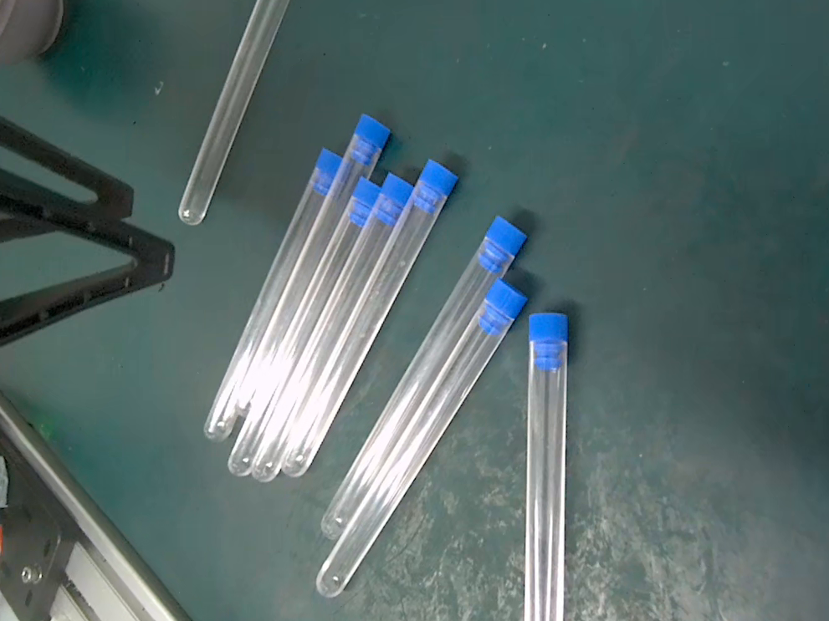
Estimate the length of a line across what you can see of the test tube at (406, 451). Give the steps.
True size ≈ 16.5 cm
Edge pixels: (318, 592), (511, 287)
Apparent size = √((511 − 318)² + (592 − 287)²) = 361 px
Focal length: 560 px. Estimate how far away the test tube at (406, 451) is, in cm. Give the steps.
Distance = focal length × true size ÷ apparent size = 560 × 16.5 ÷ 361 = 25.6 cm
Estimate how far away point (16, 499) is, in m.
0.376
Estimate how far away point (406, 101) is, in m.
0.286
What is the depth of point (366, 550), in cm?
26.2
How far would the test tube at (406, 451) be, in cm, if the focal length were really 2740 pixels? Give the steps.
Distance = focal length × true size ÷ apparent size = 2740 × 16.5 ÷ 361 = 125.2 cm
